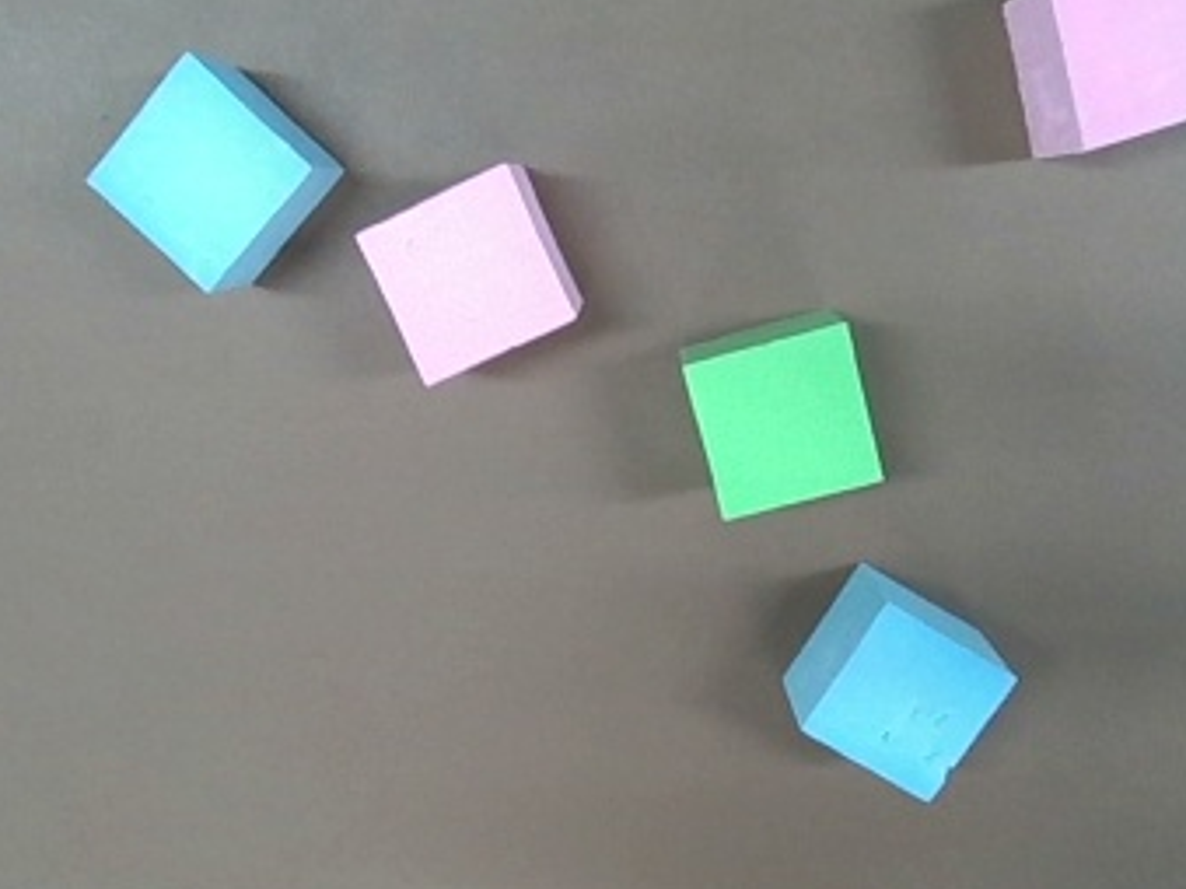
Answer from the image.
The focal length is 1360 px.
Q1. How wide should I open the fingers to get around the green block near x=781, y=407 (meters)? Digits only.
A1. 0.059

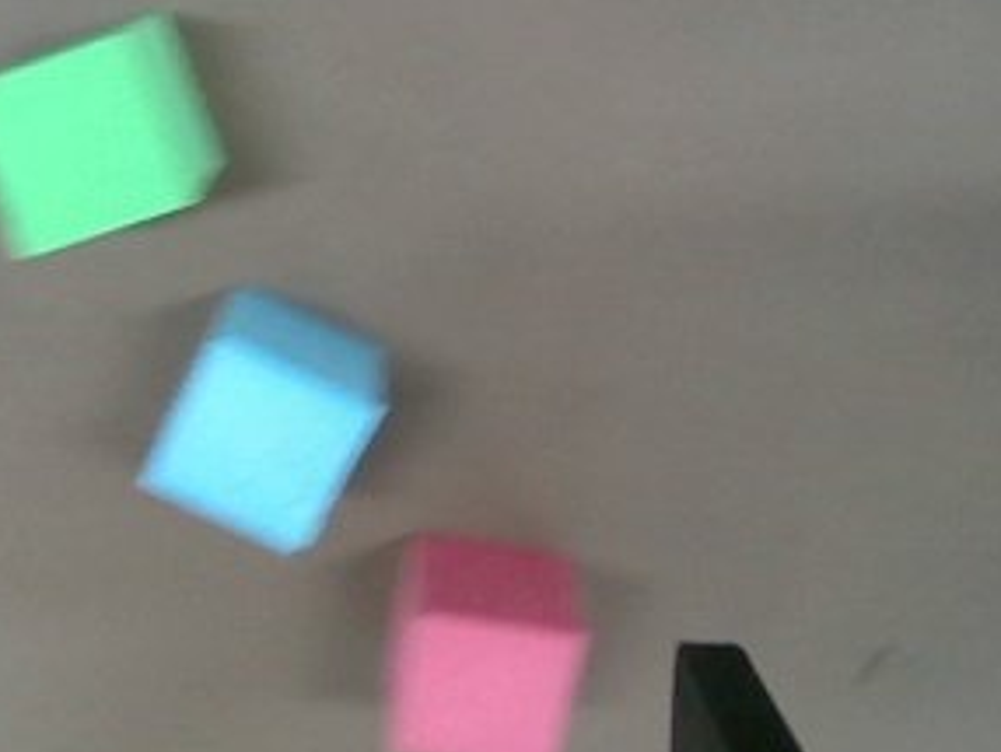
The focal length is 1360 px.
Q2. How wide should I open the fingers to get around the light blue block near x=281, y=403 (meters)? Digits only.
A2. 0.063

